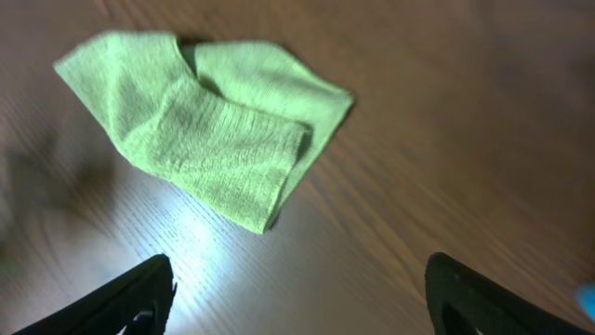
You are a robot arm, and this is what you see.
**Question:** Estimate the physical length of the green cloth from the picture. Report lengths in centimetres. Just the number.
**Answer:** 25.4

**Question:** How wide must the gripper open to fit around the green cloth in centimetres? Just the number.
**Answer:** 14.9

